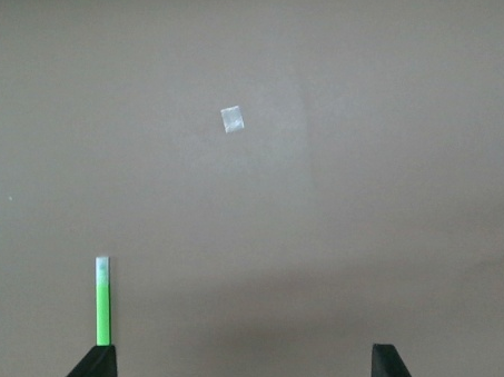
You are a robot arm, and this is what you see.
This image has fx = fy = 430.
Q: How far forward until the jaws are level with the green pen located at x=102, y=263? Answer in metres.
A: About 0.388 metres.
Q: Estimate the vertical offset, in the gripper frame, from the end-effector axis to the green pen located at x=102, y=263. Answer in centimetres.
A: You'd move 6.6 centimetres down.
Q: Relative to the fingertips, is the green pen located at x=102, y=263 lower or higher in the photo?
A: The green pen located at x=102, y=263 is higher in the photo.
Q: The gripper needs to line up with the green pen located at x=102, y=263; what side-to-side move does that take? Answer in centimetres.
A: Close to 21.0 centimetres to the left.
